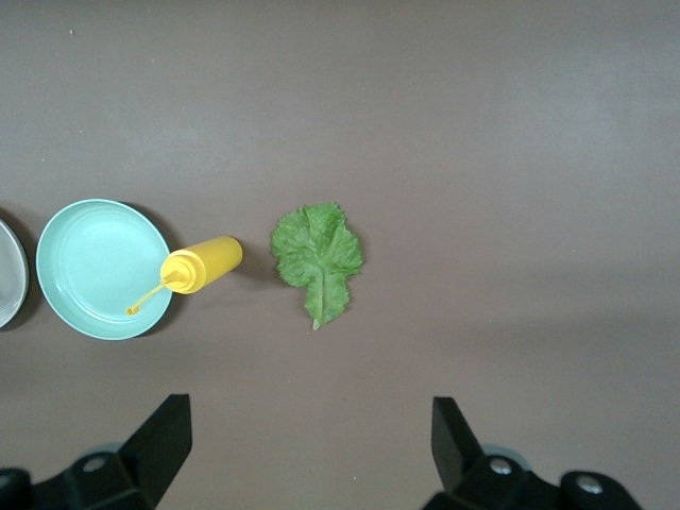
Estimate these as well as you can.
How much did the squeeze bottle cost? I can't tell the bottle's price from a photo.
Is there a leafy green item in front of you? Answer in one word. Yes
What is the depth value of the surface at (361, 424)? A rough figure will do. about 60 centimetres
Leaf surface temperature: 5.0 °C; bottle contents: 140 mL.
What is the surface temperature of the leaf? 5.0 °C
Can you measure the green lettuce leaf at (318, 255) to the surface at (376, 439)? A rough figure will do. about 29 centimetres
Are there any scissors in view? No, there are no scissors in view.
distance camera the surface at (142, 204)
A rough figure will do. about 57 centimetres
